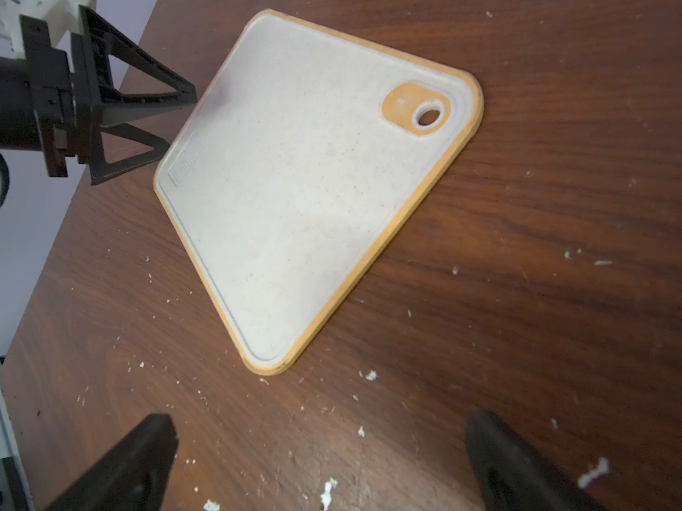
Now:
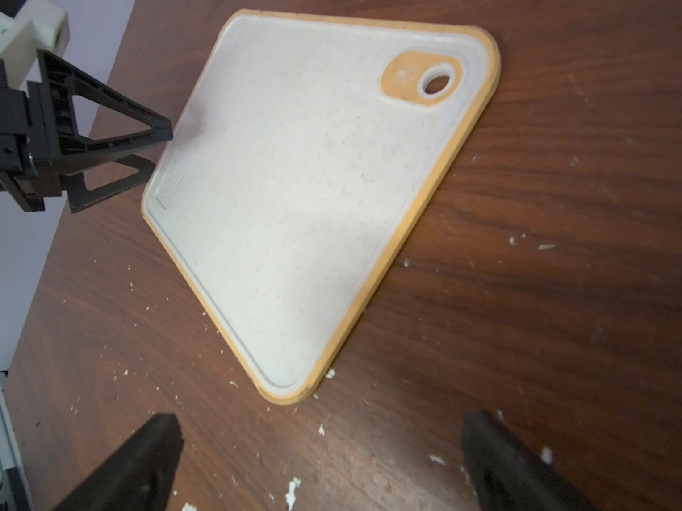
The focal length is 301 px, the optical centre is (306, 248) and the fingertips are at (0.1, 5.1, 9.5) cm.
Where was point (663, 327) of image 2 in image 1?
out of view
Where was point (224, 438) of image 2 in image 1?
[253, 436]
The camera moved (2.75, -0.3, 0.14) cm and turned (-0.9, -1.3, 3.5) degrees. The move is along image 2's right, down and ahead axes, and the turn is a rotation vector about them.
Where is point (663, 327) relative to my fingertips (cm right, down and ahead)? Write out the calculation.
Match in image 1: out of view, so can't triangulate
Estimated depth ≈ 8.8 cm
Right of the camera = (x − centre x) × depth / focal length = (663 − 306) × 8.8 / 301 = 10.4 cm
Down from the camera = (y − centre y) × depth / focal length = (327 − 248) × 8.8 / 301 = 2.3 cm
From the fingertips = (right, down, depth) − fingertips = (10.4, 2.3, 8.8) − (0.1, 5.1, 9.5) = (10.3, -2.8, -0.7) cm
Would closing now pinch that exact spot? no
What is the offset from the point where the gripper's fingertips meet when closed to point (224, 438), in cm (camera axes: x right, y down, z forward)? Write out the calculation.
Match in image 1: (253, 436)
Lens distortion: small
Without the rotation = (253, 436) rotated by (0.9, 1.3, -3.5) degrees = (272, 432)
Shift in x = 272 − 224 = 48 px
Pixels from centre = 272 − 306 = -34 px
Depth = (focal length × move right − pixels from centre × move ahead) / shift = (301 × 2.75 − (-34) × 0.14) / 48 = (827.75 − (-4.76)) / 48 = 832.51 / 48 = 17.3 cm
Right of the camera ≈ -4.8 cm
Down from the camera ≈ 10.2 cm
From the fingertips = (right, down, depth) − fingertips = (-4.8, 10.2, 17.3) − (0.1, 5.1, 9.5) = (-4.9, 5.1, 7.8) cm
Would closing now pinch that exact spot? no
